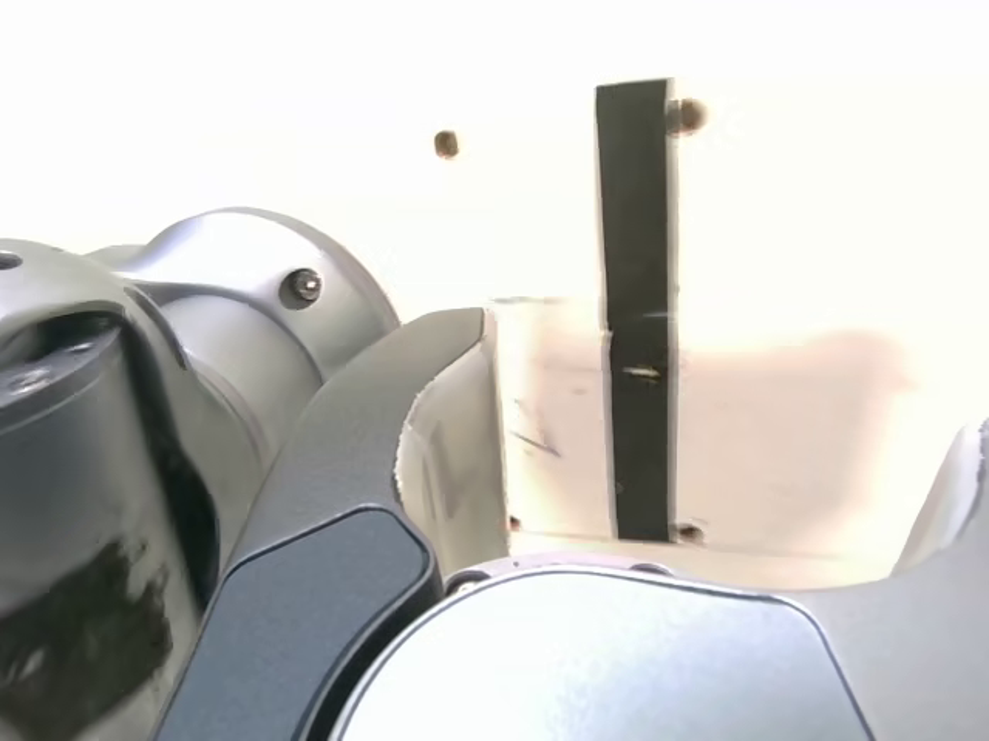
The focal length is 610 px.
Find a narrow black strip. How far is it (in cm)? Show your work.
Position in the image: (634, 158)
Opposite edges: (607, 313), (671, 310)
Size in pixels = √((671 - 607)² + (313 - 310)²) = 64 px
True size ≈ 1.8 cm
Depth = focal length · true size / size in pixels = 610 · 1.8 / 64 = 17.2 cm
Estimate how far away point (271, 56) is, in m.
0.17
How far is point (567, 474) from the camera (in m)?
0.21
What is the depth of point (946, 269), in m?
0.15
